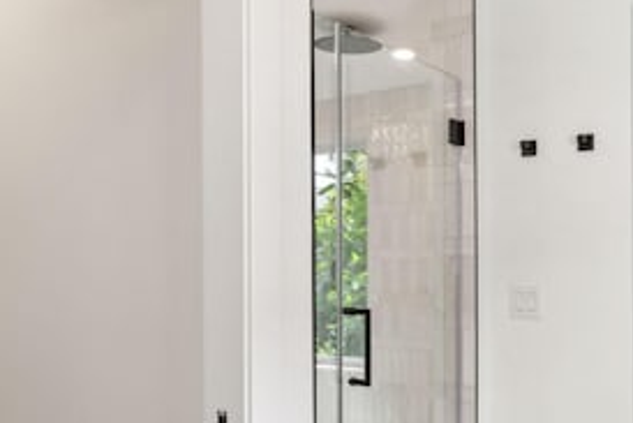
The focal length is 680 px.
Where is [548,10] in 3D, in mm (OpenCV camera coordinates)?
(829, -714, 2346)

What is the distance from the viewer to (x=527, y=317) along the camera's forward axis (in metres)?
2.33

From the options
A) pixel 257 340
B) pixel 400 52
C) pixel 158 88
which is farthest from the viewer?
pixel 400 52

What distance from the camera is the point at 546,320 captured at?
2.28m

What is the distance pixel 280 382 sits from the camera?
164cm

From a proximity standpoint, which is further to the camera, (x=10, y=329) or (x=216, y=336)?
(x=10, y=329)

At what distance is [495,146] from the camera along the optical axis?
8.05 feet

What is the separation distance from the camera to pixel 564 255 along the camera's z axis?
2.24 meters

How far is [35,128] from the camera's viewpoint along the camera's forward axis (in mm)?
2289

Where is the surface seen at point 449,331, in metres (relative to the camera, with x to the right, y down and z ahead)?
(0.49, 0.44, 2.40)

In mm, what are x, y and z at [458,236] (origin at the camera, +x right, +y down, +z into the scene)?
(531, 95, 2446)

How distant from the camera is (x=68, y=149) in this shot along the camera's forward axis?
85.8 inches

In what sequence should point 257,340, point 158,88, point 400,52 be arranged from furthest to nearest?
point 400,52, point 158,88, point 257,340

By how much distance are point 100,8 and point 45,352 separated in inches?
40.0

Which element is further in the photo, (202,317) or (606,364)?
(606,364)

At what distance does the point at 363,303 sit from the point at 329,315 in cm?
17

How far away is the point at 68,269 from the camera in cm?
215

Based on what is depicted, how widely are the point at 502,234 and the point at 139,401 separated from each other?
132cm

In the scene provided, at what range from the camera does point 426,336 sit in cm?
233

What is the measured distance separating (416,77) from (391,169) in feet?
1.15

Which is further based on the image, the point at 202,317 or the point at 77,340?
the point at 77,340

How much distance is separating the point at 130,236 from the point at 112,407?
1.59ft

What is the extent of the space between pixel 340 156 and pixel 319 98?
0.59 feet
